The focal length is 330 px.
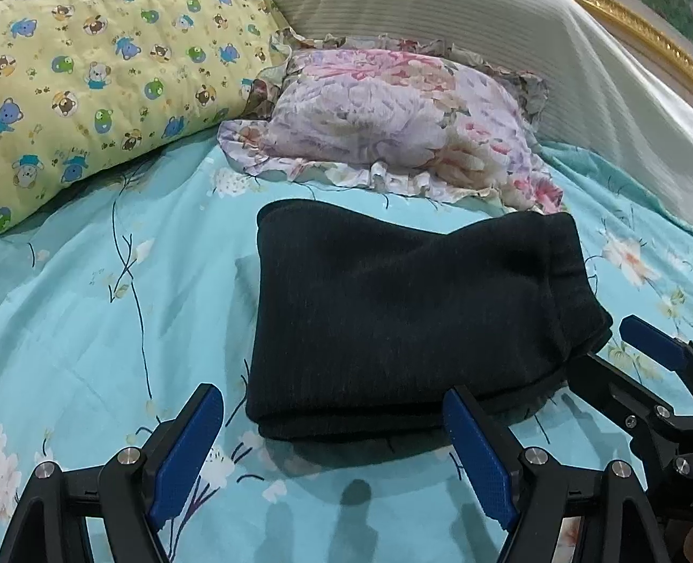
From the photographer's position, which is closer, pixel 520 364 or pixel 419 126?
pixel 520 364

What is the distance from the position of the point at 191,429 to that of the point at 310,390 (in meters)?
0.052

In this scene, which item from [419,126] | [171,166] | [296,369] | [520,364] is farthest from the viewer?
[419,126]

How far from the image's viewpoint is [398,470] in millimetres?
151

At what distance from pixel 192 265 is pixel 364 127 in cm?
26.2

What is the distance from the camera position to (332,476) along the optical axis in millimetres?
145

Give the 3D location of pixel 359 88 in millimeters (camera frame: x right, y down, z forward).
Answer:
(20, -254, 384)

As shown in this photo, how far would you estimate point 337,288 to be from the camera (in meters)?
0.173

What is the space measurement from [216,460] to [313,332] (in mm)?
85

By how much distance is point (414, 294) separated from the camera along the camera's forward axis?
0.180m

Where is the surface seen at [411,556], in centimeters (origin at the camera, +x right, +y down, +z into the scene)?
(3.3, 12.8, 11.4)

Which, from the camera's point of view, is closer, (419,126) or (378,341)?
(378,341)

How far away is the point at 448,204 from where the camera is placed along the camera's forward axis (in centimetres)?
36.3

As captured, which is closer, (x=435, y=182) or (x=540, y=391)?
(x=540, y=391)

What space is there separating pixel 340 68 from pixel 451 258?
35.9cm

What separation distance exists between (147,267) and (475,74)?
0.484m

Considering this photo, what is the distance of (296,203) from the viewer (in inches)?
8.48

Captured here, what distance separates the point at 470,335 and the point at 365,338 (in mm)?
57

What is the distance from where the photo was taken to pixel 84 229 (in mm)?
229

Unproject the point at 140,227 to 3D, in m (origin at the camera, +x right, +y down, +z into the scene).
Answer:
(-0.193, -0.053, 0.266)

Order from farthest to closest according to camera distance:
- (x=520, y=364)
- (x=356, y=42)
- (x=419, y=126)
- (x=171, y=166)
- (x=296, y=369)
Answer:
(x=356, y=42), (x=419, y=126), (x=171, y=166), (x=520, y=364), (x=296, y=369)

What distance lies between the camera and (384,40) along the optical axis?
0.409 metres

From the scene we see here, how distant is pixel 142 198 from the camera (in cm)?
28.8
